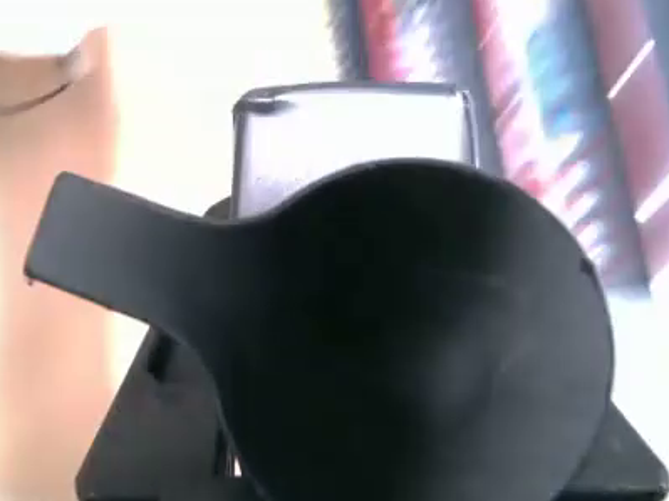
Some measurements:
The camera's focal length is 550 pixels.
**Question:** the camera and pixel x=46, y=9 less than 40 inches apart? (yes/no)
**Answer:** Yes.

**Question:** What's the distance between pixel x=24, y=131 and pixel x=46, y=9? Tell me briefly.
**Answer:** Looks like 6 inches.

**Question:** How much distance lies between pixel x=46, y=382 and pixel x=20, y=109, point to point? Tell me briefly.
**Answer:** Approximately 12 inches.

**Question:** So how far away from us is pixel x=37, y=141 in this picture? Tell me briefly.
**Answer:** Depth: 24 inches.

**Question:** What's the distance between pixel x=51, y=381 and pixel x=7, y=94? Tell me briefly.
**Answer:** approx 13 inches

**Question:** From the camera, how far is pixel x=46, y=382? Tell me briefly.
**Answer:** Pixel x=46, y=382 sits about 23 inches away.

